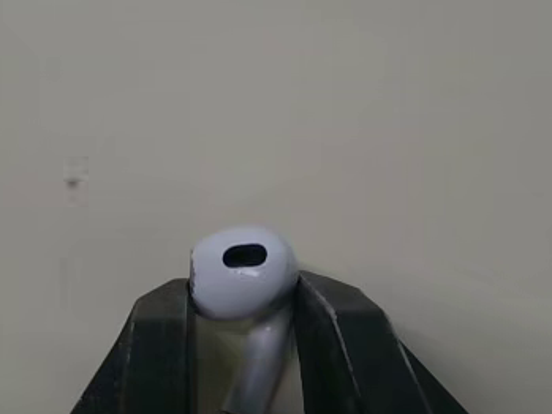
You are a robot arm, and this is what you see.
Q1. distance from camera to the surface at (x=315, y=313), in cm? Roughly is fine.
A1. It's roughly 9 centimeters from the lens.

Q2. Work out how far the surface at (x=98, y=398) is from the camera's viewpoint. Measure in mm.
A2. Depth: 68 millimeters.

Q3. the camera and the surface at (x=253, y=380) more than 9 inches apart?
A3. No.

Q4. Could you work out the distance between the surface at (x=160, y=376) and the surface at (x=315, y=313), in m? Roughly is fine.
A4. Around 0.03 meters.

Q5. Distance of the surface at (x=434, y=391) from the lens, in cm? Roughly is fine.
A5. I'd say 7 centimeters.

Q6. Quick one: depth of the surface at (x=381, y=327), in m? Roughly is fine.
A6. It's roughly 0.08 meters from the lens.

